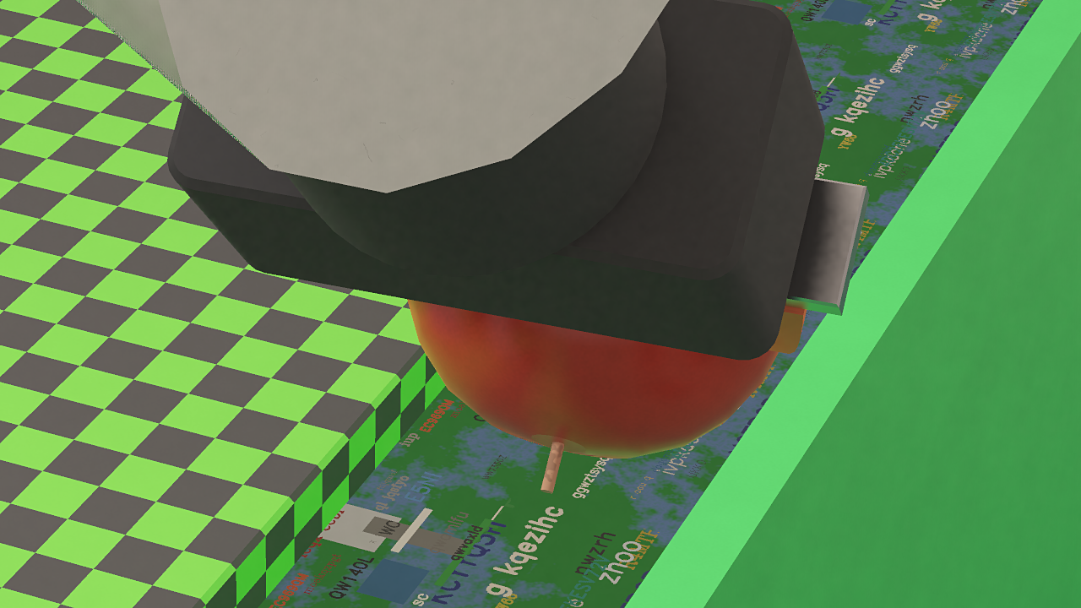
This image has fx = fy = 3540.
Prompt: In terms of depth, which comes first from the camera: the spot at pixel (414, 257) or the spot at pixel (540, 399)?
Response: the spot at pixel (414, 257)

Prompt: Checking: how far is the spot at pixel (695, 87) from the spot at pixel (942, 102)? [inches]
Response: approximately 95.4 inches

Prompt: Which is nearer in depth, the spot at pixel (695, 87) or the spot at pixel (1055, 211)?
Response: the spot at pixel (695, 87)

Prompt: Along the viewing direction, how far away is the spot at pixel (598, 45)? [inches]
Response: approximately 18.9 inches

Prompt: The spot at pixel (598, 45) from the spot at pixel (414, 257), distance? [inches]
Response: approximately 4.6 inches

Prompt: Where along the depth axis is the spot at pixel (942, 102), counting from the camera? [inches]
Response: approximately 118.2 inches

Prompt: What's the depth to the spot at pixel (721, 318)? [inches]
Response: approximately 24.3 inches

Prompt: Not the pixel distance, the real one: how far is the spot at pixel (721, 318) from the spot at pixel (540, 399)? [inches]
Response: approximately 3.5 inches

